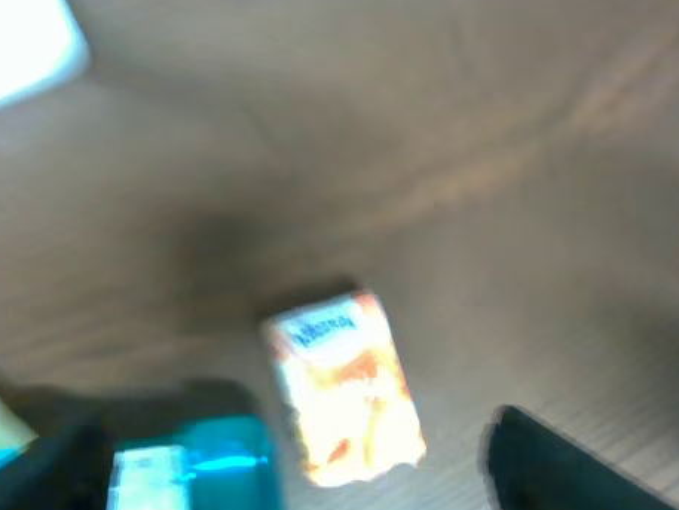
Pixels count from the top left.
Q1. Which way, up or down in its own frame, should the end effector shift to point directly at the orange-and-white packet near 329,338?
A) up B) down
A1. B) down

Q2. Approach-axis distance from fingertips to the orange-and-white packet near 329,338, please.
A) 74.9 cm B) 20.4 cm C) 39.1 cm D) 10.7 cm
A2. D) 10.7 cm

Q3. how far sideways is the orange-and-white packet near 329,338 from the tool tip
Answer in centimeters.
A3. 1.6 cm to the right

